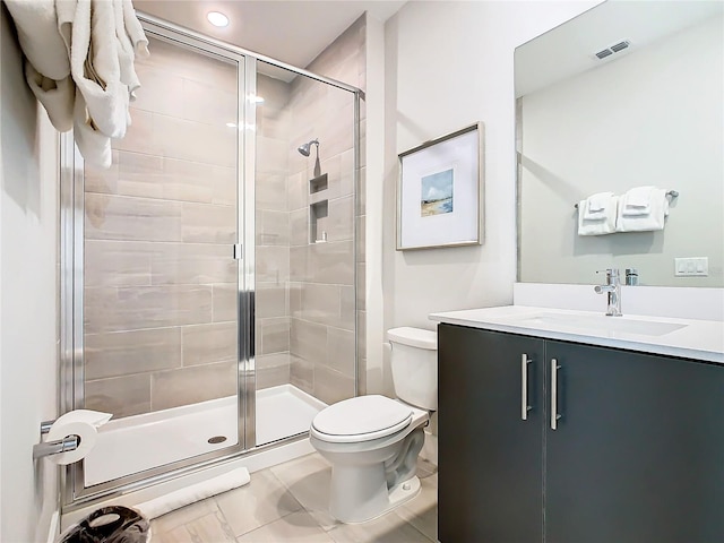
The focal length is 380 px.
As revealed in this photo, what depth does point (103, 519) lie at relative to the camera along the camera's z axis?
121cm

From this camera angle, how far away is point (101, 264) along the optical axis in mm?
2268

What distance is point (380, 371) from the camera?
2.36 meters

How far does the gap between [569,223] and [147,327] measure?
2446 mm

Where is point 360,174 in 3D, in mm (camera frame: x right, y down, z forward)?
(-11, -604, 2359)

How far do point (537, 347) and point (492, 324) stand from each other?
15 cm

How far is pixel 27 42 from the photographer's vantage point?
0.75 m

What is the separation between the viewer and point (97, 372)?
89.4 inches

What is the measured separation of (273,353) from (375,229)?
117 cm

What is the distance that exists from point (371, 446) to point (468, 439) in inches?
15.9

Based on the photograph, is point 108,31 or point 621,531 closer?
point 108,31

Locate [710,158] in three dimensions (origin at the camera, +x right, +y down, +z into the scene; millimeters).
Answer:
(1068, -345, 1156)

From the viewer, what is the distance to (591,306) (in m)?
1.42

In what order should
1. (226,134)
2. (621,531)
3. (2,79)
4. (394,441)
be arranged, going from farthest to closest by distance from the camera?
1. (226,134)
2. (394,441)
3. (621,531)
4. (2,79)

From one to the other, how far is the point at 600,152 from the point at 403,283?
1138 mm

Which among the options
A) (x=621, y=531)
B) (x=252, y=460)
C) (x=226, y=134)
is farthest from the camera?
(x=226, y=134)

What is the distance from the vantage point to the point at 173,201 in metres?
2.50

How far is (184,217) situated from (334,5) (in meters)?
1.60

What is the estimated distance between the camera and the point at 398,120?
7.31 feet

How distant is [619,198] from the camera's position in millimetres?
1356

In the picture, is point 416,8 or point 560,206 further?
point 416,8

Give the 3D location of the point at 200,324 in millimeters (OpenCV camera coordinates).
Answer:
(-1095, 357, 2566)
